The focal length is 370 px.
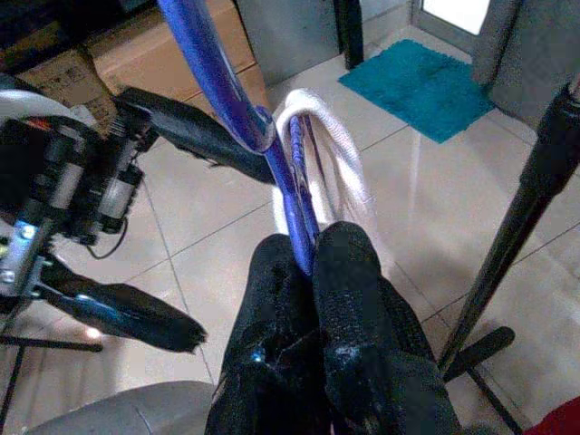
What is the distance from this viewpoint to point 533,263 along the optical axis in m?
0.90

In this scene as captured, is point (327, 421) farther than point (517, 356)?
No

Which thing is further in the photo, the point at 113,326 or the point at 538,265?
the point at 538,265

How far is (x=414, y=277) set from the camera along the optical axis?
912 mm

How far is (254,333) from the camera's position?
2.49 inches

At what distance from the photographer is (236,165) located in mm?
117

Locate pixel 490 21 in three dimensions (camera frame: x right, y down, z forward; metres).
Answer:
(0.482, -0.459, 0.888)

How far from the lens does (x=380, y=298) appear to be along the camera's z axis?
6.7cm

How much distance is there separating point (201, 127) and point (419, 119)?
118.8 cm

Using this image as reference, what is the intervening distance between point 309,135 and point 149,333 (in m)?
0.09

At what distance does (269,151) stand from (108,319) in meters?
0.09

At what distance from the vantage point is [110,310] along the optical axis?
130 mm

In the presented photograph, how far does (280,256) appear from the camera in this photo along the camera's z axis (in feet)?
0.26

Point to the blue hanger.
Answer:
(280,163)

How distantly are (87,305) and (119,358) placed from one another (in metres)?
1.06

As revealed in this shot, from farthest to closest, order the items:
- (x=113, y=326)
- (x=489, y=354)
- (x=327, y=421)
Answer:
(x=489, y=354), (x=113, y=326), (x=327, y=421)

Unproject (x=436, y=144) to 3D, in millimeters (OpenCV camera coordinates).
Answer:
(452, -209, 1142)

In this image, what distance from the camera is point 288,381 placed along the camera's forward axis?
0.197ft
